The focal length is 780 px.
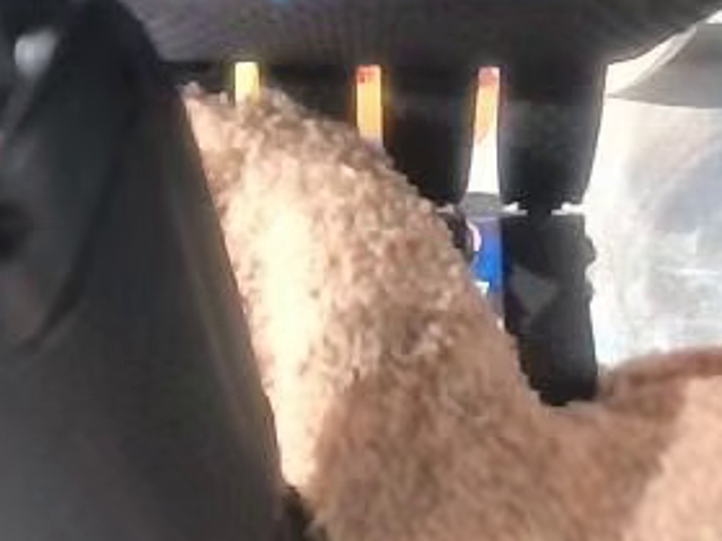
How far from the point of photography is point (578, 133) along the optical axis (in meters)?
0.110

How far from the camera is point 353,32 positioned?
0.080m

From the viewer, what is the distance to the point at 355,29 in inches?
3.11

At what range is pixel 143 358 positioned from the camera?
0.065 m

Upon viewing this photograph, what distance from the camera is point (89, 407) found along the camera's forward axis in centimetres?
6.2

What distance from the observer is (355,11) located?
0.071 metres

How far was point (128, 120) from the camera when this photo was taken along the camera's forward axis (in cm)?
6.0

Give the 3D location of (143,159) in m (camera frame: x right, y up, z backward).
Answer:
(-0.017, 0.009, -0.061)

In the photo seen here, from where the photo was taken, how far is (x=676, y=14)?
0.070 metres

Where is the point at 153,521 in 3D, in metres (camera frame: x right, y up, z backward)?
(-0.018, -0.022, -0.069)

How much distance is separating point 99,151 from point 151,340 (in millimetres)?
16

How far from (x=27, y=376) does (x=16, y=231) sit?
0.45 inches

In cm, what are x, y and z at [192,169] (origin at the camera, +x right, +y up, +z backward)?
(-1.4, 0.9, -6.7)

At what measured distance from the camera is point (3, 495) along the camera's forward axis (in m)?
0.062
